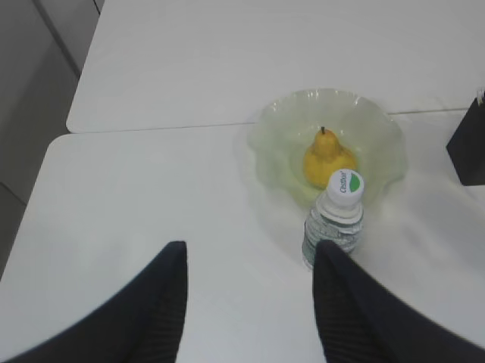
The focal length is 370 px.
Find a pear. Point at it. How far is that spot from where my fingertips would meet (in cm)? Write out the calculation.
Where the fingertips would meet: pixel (250, 267), depth ≈ 12.0 cm
Pear: pixel (327, 159), depth ≈ 49.6 cm
Ahead = object depth - fingertip depth = 49.6 - 12.0 = 37.6 cm
Right of the fingertips ≈ 11.1 cm
Down from the fingertips ≈ -4.5 cm
Distance = √(ahead² + right² + down²) = √(37.6² + 11.1² + (-4.5)²) = 39.5 cm
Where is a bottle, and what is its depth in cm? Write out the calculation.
Location: (335, 219)
Edge pixels: (307, 215), (361, 221)
Size in the image = √((361 - 307)² + (221 - 215)²) = 54 px
True size ≈ 5.7 cm
Depth = focal length · true size / size in the image = 370 · 5.7 / 54 = 39.1 cm
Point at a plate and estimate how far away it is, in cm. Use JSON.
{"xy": [379, 136], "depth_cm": 54.9}
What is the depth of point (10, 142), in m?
1.094
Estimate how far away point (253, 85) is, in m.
0.682
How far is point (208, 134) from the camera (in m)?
0.621
